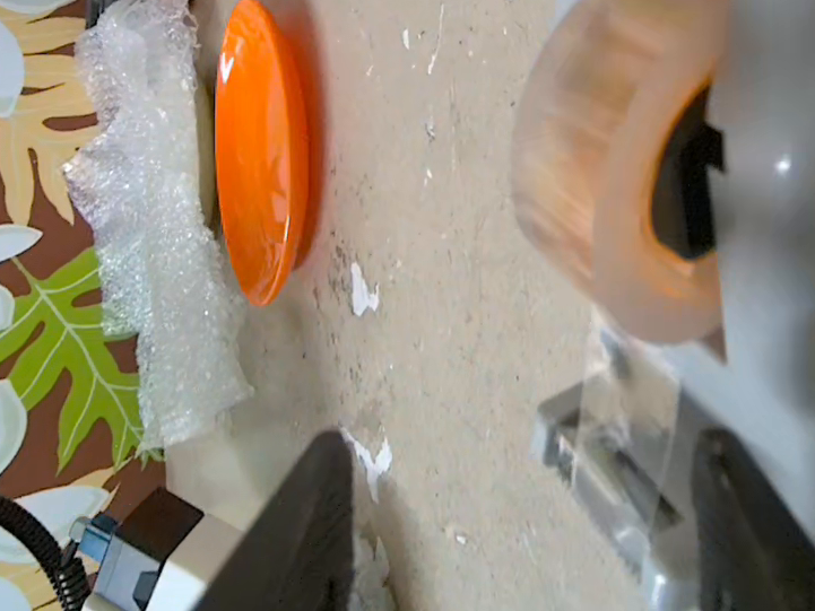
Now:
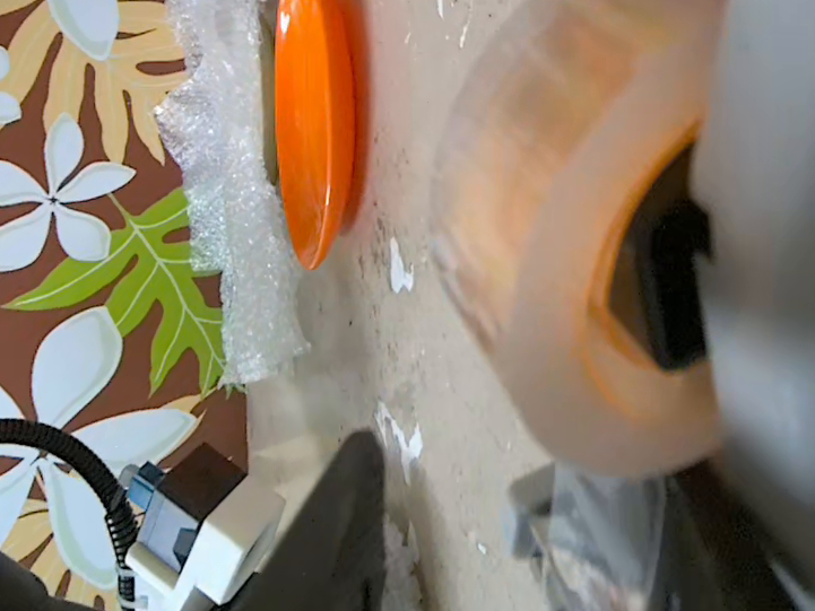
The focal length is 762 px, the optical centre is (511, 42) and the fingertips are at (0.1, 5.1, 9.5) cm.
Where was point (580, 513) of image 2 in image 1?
[608, 414]
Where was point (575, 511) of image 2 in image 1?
[603, 413]
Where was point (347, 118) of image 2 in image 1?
[302, 151]
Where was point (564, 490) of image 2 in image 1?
[593, 397]
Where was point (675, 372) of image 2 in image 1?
[694, 260]
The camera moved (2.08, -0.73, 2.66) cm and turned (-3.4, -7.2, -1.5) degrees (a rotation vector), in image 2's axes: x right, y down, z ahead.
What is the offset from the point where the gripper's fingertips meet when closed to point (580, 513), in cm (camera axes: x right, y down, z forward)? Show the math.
In image 1: (608, 414)
Lens distortion: small
Without the rotation = (608, 414) rotated by (3.4, 7.2, 1.5) degrees = (694, 371)
Shift in y = 371 - 513 = -142 px
Pixels from centre = 371 - 42 = 329 px
Depth = (focal length * move down - pixels from centre * move ahead) / shift = (762 * (-0.73) - 329 * 2.66) / (-142) = (-556.26 - 875.14) / (-142) = -1431.4 / (-142) = 10.1 cm
Right of the camera: about 0.9 cm
Down from the camera: about 5.8 cm
Offset = (right, down, depth) - fingertips = (0.9, 5.8, 10.1) - (0.1, 5.1, 9.5) = (0.8, 0.7, 0.6) cm
Would closing now pinch that exact spot? yes
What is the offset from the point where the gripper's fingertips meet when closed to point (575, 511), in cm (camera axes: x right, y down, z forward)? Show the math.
In image 1: (603, 413)
Lens distortion: small
Without the rotation = (603, 413) rotated by (3.4, 7.2, 1.5) degrees = (689, 370)
Shift in y = 370 - 511 = -141 px
Pixels from centre = 370 - 42 = 328 px
Depth = (focal length * move down - pixels from centre * move ahead) / shift = (762 * (-0.73) - 328 * 2.66) / (-141) = (-556.26 - 872.48) / (-141) = -1428.74 / (-141) = 10.1 cm
Right of the camera: about 0.9 cm
Down from the camera: about 5.8 cm
Offset = (right, down, depth) - fingertips = (0.9, 5.8, 10.1) - (0.1, 5.1, 9.5) = (0.8, 0.7, 0.6) cm
Would closing now pinch that exact spot? yes
